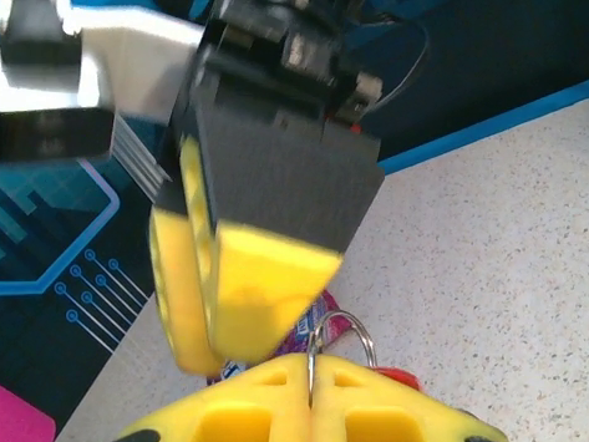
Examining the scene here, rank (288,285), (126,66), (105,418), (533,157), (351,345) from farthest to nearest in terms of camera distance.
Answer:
(105,418) → (533,157) → (351,345) → (126,66) → (288,285)

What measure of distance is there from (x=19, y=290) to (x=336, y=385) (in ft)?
2.273

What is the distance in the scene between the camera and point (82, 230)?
0.762 metres

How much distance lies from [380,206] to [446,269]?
0.589ft

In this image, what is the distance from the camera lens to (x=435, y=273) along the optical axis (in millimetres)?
476

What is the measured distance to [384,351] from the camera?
1.422ft

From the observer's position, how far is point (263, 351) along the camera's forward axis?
132 millimetres

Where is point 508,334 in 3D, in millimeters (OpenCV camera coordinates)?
(166, 88, 373)

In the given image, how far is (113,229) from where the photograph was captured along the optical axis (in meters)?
0.809

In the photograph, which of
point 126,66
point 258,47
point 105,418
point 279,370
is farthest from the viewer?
point 105,418

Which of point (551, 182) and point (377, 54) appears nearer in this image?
point (551, 182)

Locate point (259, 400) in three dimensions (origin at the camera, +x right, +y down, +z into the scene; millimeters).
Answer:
(-5, 27, 75)

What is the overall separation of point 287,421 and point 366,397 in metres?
0.014

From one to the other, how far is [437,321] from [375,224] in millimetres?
200

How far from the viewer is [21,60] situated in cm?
14.2

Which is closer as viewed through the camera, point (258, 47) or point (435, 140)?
point (258, 47)

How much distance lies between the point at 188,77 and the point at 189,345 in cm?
9.2

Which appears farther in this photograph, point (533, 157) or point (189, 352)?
point (533, 157)

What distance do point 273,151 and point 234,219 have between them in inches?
0.89

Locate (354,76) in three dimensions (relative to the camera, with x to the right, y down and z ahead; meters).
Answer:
(0.019, -0.047, 0.155)

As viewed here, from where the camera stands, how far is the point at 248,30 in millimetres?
140

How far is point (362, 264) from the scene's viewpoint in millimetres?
555

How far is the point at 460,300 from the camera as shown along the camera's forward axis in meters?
0.429
